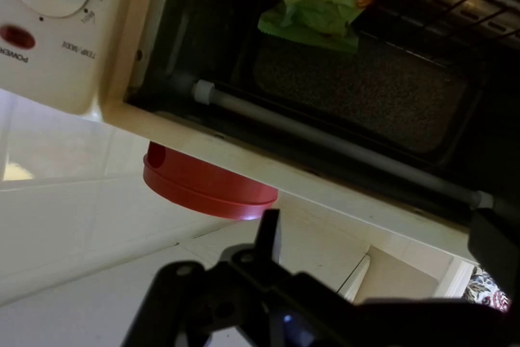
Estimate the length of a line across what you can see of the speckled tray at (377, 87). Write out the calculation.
Physical size: about 22.9 cm
Edge pixels: (262, 42), (452, 118)
Apparent size = sqrt((452 - 262)^2 + (118 - 42)^2) = 205 px
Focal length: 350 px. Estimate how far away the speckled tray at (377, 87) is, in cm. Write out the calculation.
Depth = focal length * physical size / apparent size = 350 * 22.9 / 205 = 39.1 cm
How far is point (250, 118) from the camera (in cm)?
28.1
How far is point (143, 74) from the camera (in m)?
0.190
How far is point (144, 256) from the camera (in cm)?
57.1
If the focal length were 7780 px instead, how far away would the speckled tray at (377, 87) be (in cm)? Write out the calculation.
Depth = focal length * physical size / apparent size = 7780 * 22.9 / 205 = 869.1 cm
